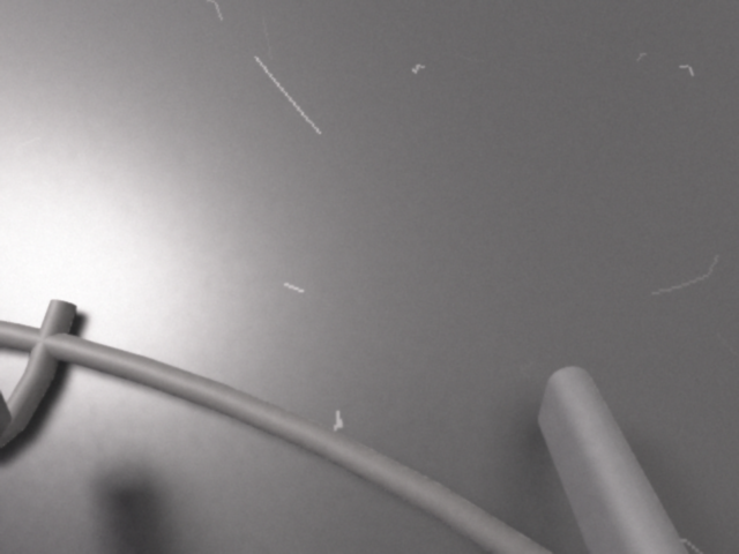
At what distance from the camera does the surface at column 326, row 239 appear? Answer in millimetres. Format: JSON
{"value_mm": 149}

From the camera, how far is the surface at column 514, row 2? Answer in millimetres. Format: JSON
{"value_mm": 176}

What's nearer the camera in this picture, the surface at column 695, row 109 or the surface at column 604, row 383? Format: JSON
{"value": "surface at column 604, row 383"}

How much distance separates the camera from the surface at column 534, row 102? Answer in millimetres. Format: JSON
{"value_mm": 161}

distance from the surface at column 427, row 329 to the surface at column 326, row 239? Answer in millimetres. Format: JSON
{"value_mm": 37}

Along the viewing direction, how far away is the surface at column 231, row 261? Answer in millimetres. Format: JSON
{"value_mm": 148}

